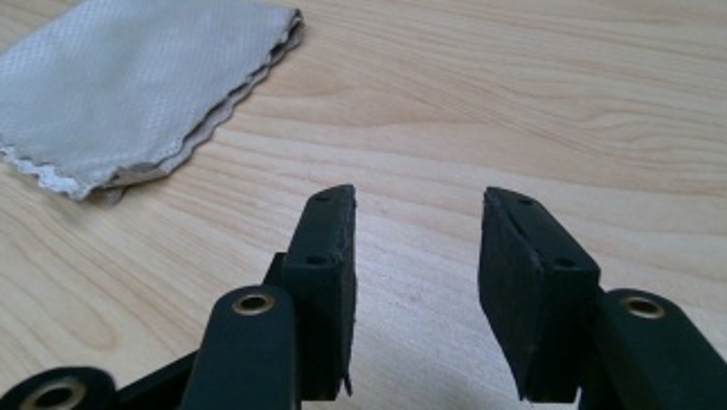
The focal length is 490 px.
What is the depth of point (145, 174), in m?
0.181
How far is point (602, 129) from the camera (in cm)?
18.0
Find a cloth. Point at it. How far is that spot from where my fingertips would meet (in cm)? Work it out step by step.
Where the fingertips would meet: pixel (418, 240), depth ≈ 11.2 cm
Cloth: pixel (118, 82), depth ≈ 22.2 cm
Forward = object depth - fingertip depth = 22.2 - 11.2 = 11.0 cm
Right of the fingertips ≈ -12.8 cm
Down from the fingertips ≈ -6.6 cm
Straight-line distance = √(forward² + right² + down²) = √(11.0² + (-12.8)² + (-6.6)²) = 18.1 cm
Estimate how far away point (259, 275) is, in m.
0.155
